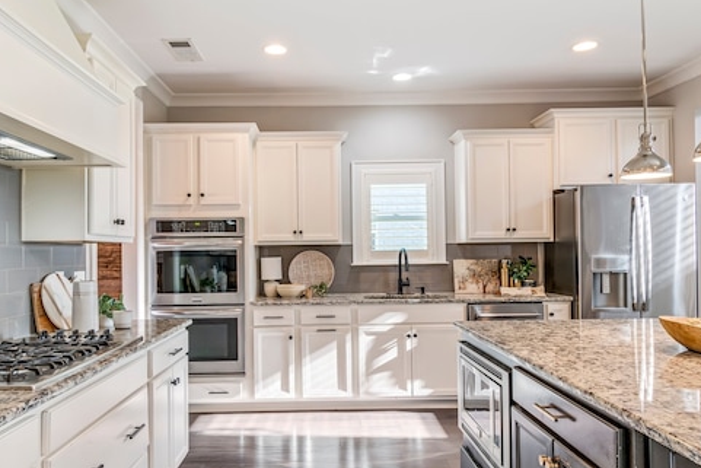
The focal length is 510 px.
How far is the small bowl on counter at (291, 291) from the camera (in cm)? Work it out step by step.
Edge pixels: (276, 289), (306, 289)
True size ~ 25.9 cm
Size in the image = 306 - 276 = 30 px
Depth = focal length * true size / size in the image = 510 * 25.9 / 30 = 440.3 cm
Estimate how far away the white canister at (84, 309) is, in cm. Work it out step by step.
Edge pixels: (85, 280), (85, 332)
True size ~ 25.5 cm
Size in the image = 332 - 280 = 52 px
Depth = focal length * true size / size in the image = 510 * 25.5 / 52 = 250.1 cm
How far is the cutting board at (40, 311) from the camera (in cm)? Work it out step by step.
Edge pixels: (32, 283), (50, 332)
True size ~ 26.6 cm
Size in the image = sqrt((50 - 32)**2 + (332 - 283)**2) = 52 px
Depth = focal length * true size / size in the image = 510 * 26.6 / 52 = 260.9 cm
